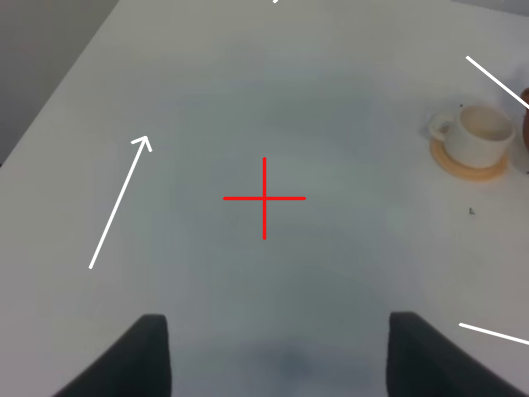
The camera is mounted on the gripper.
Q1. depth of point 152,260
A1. 16.1 inches

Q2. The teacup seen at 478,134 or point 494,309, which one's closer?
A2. Point 494,309

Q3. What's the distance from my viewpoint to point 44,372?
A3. 13.7 inches

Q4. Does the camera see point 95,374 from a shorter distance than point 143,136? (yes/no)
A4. Yes

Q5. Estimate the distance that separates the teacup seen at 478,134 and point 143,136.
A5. 12.8 inches

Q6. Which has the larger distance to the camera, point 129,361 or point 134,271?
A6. Point 134,271

